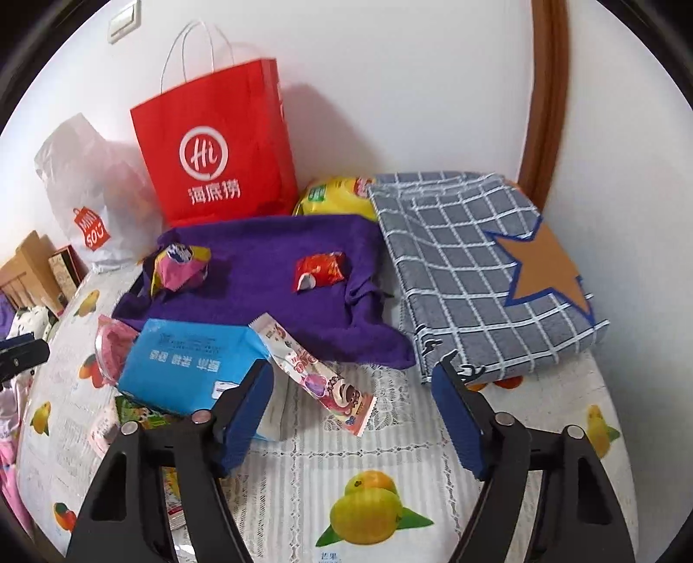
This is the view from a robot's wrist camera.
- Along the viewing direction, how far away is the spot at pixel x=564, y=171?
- 34.4 centimetres.
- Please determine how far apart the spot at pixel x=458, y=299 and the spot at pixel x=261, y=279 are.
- 23.5 centimetres.
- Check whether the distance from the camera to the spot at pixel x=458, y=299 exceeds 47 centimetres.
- Nope.
